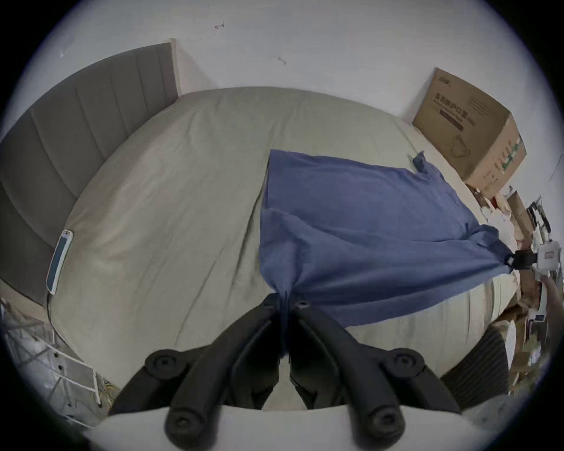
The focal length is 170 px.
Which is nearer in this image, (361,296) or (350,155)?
(361,296)

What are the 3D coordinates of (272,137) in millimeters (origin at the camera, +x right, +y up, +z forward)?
(-23, 213, 374)

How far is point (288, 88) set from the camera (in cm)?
72.6

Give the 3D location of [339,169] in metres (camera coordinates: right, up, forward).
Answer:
(0.115, 0.112, 0.313)

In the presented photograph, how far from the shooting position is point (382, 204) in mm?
276

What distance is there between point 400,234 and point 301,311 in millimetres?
248

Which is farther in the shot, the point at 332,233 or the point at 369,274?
the point at 332,233

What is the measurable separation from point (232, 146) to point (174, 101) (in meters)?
0.721

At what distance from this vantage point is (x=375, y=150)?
405 millimetres

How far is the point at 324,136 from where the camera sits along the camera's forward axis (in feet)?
1.327

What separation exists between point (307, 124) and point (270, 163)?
0.784 ft

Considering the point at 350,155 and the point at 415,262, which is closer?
the point at 415,262

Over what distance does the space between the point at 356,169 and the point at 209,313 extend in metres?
0.358

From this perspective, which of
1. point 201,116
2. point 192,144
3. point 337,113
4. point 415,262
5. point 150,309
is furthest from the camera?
point 337,113

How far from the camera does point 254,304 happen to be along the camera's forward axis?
0.180 metres

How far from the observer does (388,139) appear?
48.0cm

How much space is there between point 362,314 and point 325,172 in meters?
0.249

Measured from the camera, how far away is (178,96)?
0.652 meters

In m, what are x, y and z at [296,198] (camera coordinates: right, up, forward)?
(0.022, 0.042, 0.263)

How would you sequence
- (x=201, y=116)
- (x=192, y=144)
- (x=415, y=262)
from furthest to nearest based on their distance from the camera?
1. (x=201, y=116)
2. (x=192, y=144)
3. (x=415, y=262)

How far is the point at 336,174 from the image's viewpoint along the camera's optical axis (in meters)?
0.305

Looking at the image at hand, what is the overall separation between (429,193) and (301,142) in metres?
0.353

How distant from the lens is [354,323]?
0.167m
